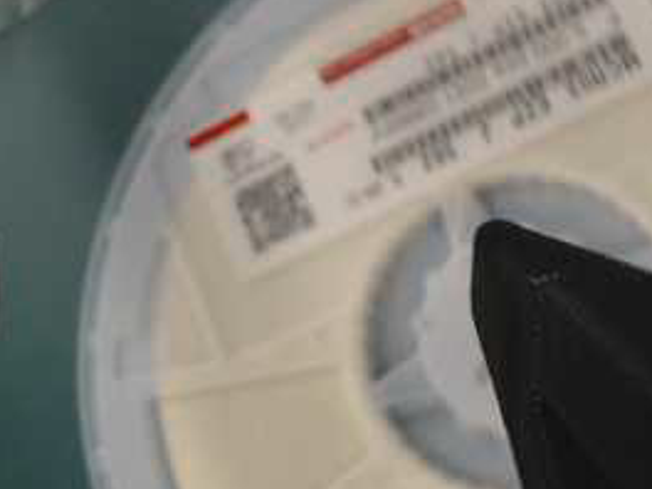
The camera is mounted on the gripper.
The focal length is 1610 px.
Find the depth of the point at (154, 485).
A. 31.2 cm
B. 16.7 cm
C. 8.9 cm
A
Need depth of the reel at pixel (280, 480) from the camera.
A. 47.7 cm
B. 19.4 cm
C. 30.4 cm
C
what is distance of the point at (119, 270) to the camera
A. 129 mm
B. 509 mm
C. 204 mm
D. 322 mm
D
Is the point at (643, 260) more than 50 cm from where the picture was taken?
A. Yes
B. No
B
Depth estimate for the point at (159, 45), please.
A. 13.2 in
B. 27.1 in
A
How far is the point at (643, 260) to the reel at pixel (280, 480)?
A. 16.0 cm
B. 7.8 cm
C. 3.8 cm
B
